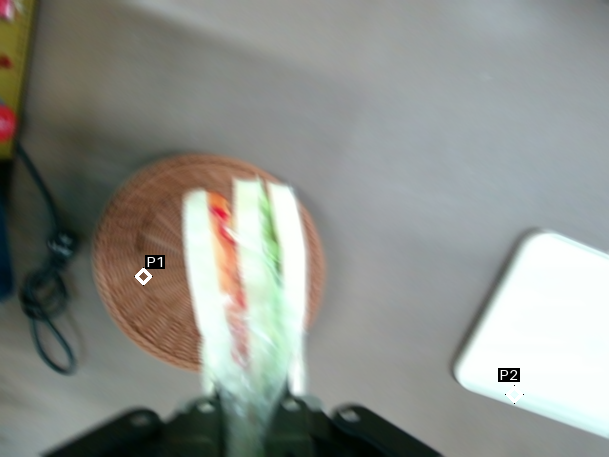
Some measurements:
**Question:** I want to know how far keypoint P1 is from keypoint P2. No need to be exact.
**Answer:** About 58 centimetres.

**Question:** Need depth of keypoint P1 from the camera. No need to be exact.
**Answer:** About 50 centimetres.

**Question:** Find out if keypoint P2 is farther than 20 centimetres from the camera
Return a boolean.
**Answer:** True

